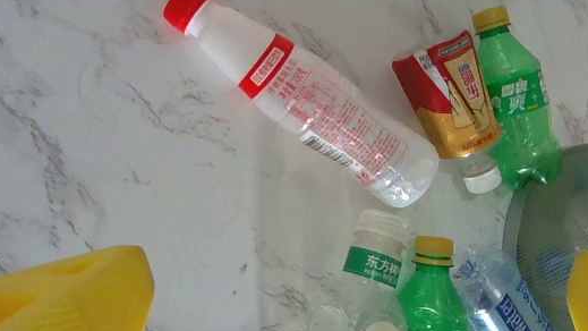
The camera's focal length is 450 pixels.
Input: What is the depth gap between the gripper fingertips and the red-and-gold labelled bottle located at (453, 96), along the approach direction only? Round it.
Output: 24 centimetres.
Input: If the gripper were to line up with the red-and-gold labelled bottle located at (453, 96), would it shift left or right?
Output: Right.
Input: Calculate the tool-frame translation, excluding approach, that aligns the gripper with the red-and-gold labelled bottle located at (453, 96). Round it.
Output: 7 centimetres to the right and 7 centimetres down.
